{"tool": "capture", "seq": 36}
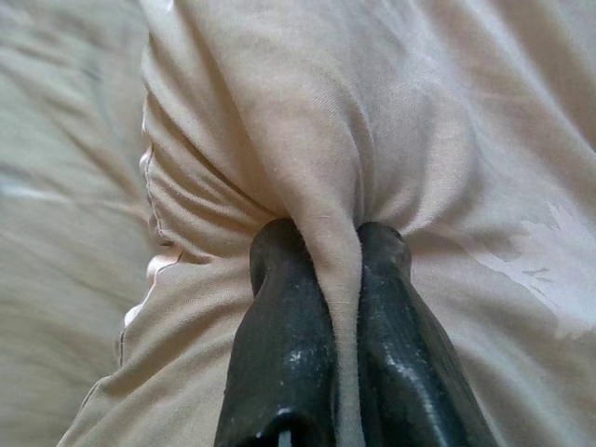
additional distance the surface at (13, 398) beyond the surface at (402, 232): 4.1 cm
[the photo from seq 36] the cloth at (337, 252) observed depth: 6.6 cm
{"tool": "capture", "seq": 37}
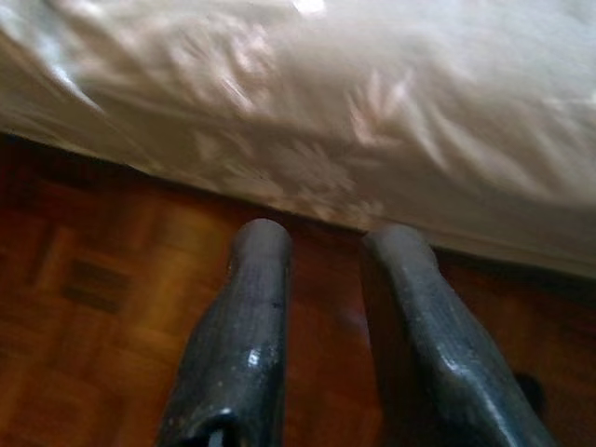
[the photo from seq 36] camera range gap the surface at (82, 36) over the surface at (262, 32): 11.6 cm
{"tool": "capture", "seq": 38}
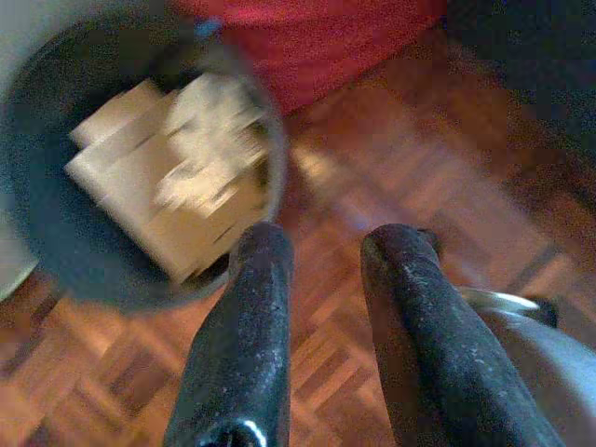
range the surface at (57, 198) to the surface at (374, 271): 45.9 cm
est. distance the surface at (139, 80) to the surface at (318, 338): 47.5 cm
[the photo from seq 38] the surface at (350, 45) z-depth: 47.5 cm
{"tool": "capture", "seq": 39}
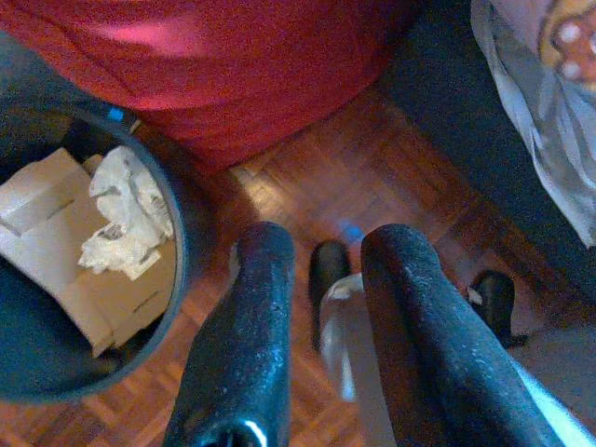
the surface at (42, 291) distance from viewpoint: 50.5 cm
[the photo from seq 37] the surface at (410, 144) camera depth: 27.7 cm
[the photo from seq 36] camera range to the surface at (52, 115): 18.3 cm
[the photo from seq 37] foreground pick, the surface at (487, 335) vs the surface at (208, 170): The surface at (487, 335)
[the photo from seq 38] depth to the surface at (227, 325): 6.2 cm
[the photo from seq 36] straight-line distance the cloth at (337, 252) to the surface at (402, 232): 4.3 cm
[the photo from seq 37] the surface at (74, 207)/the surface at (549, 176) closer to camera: The surface at (549, 176)
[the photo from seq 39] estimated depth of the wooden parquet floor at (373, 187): 63.3 cm
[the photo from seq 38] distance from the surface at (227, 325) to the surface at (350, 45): 48.6 cm
